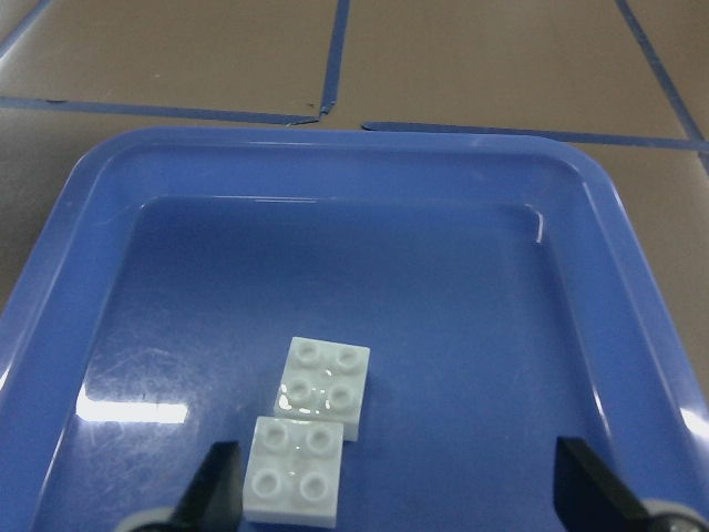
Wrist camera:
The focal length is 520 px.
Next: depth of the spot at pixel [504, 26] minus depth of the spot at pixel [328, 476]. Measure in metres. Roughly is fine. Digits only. 0.23
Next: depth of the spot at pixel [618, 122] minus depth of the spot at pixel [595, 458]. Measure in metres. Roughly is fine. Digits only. 0.21
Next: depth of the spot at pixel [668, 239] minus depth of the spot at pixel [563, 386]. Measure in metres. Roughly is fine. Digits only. 0.06
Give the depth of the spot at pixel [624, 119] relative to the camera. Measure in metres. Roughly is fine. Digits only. 0.34
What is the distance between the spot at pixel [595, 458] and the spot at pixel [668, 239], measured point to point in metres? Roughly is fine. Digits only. 0.19
